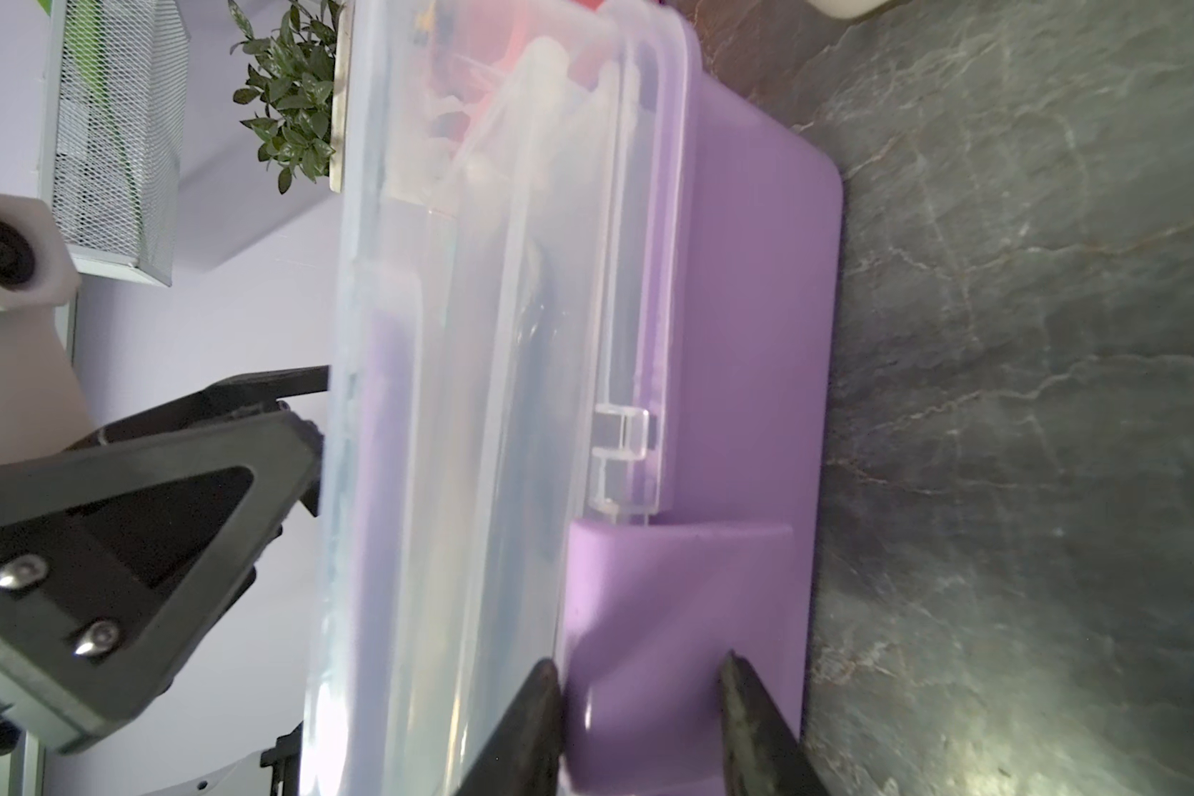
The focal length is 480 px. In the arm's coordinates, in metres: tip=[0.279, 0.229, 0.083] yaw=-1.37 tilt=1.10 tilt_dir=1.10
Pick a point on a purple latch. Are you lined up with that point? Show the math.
Purple latch: at (675, 594)
Where the gripper would land if lowered vertically: (857, 634)
Error right in the image ≈ 0.011 m (as if seen from straight overhead; perspective puts the point's pixel left of the landing spot)
Error up in the image ≈ 0.019 m
Image right, in the arm's axes = (cos(yaw), sin(yaw)) = (cos(-1.37), sin(-1.37)) = (0.199, -0.980)
Image up, in the arm's axes = (-sin(yaw), cos(yaw)) = (0.980, 0.199)
Move = error right * image right + error up * image up = 0.011 * (0.199, -0.980) + 0.019 * (0.980, 0.199) = (0.021, -0.007) m
New position = tip + move = (0.279, 0.229) + (0.021, -0.007) = (0.300, 0.222) m
Length of the move = sqrt(0.021^2 + (-0.007)^2) = 0.022 m
Lined up (within 0.02 m)? 0.022 >= 0.02, so no
